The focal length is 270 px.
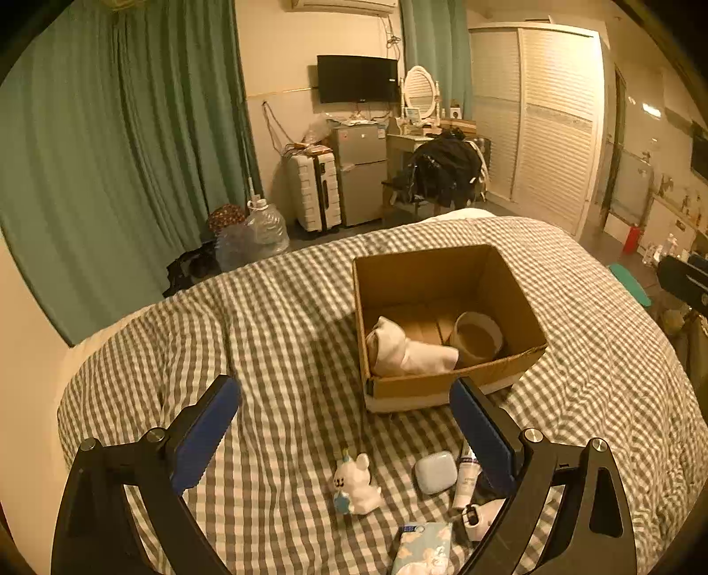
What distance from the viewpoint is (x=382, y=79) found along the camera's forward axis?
1643 millimetres

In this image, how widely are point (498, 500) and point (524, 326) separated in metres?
0.213

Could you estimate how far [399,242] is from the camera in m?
0.542

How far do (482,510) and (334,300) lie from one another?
1.202ft

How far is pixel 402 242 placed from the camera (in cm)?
54.1

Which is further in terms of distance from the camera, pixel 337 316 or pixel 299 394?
pixel 337 316

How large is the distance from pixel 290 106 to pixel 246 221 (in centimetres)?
100.2

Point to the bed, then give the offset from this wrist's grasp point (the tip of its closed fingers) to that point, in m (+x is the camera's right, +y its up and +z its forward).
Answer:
(266,335), offset (-0.116, -0.010, 0.262)

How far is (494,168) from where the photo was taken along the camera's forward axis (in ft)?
7.208

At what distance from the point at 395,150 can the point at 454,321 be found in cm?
194.1

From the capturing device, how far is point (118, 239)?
3.244 ft

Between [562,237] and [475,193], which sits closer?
[562,237]

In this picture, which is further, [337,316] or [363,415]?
[337,316]

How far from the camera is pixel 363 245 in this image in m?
0.548

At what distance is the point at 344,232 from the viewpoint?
1.958 m

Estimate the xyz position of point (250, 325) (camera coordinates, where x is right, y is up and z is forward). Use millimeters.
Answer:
(-143, -31, 398)

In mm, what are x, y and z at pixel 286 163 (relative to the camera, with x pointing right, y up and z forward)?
(-439, 1065, 1828)

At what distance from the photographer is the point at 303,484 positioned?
25.5cm
